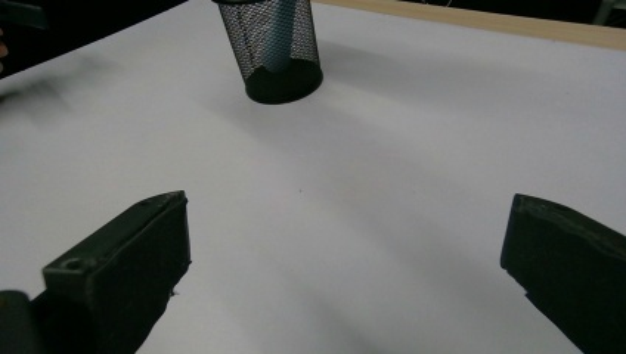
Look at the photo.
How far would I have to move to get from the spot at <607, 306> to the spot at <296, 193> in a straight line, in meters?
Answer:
0.182 m
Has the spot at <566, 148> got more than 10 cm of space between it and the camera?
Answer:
Yes
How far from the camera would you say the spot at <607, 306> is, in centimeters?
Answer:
6.2 cm
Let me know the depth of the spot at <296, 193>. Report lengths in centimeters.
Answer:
23.1 cm
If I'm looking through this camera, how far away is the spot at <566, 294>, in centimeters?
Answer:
7.0 cm
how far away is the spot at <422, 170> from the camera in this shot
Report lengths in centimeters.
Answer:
22.4 cm
